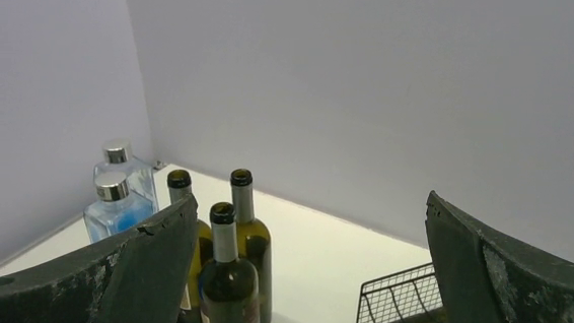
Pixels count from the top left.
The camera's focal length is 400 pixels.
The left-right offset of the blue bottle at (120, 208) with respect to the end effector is 23 cm to the left.
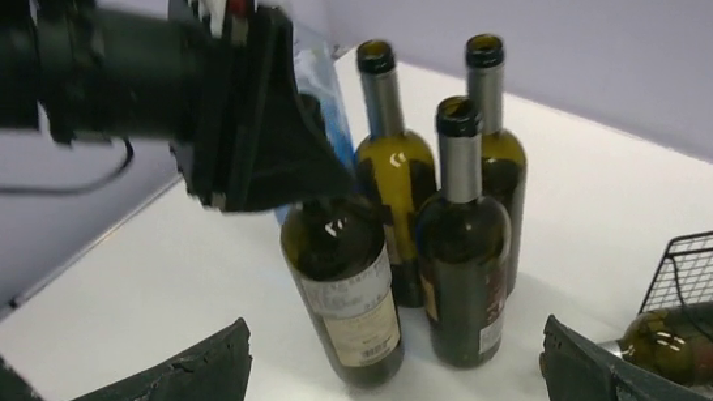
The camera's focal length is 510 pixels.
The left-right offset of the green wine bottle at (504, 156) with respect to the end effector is 8 cm to the right.
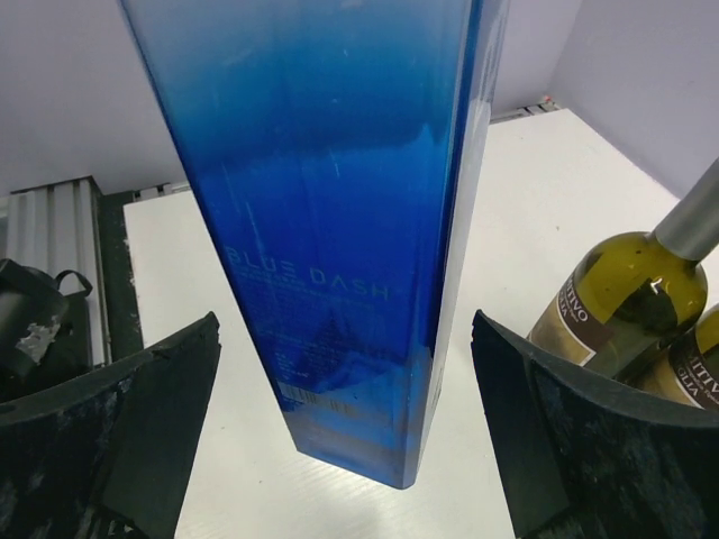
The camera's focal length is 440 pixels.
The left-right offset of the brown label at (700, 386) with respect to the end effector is 21 cm to the right.
